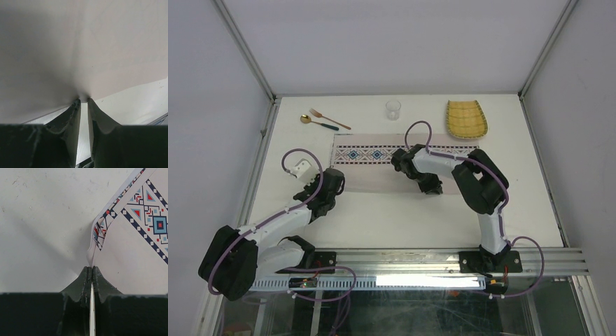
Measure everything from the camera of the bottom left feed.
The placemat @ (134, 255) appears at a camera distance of 219 mm.
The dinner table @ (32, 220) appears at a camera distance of 176 mm.
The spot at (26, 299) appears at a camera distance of 34 mm.
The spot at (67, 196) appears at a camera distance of 190 mm.
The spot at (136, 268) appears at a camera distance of 219 mm.
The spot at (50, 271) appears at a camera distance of 179 mm.
